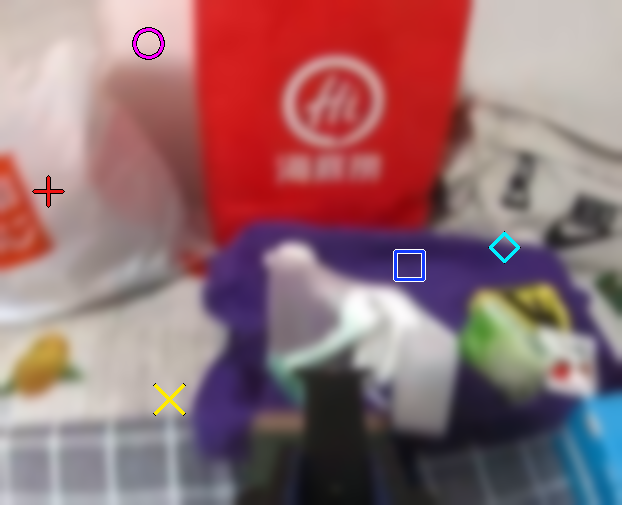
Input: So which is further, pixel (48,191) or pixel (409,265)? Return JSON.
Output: {"value": "pixel (409,265)"}
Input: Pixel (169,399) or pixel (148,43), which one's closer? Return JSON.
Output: {"value": "pixel (169,399)"}
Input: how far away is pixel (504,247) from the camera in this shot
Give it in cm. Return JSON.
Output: {"value_cm": 41}
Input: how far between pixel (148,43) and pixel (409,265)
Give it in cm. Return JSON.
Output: {"value_cm": 36}
